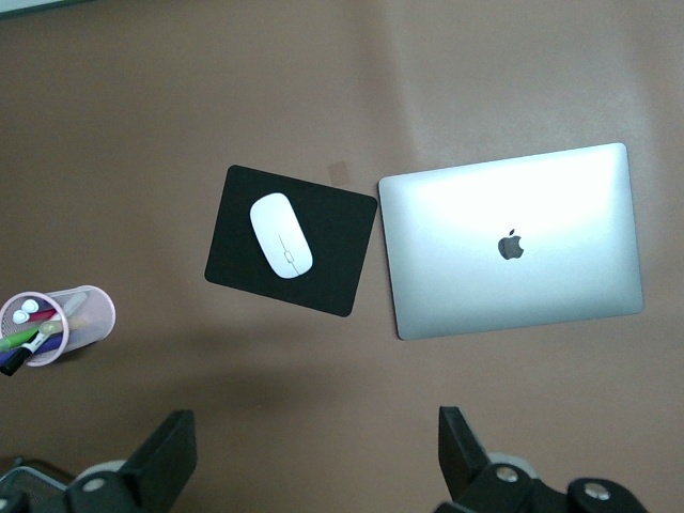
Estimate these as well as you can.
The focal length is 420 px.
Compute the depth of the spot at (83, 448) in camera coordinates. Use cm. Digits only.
59.7
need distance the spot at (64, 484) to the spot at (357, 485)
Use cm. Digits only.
42.8
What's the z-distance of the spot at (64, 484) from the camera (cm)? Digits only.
59.8
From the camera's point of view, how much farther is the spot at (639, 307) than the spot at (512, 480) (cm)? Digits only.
40.1
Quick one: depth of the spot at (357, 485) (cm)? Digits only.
55.6
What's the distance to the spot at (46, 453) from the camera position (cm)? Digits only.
60.3
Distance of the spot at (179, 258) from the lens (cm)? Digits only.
56.7
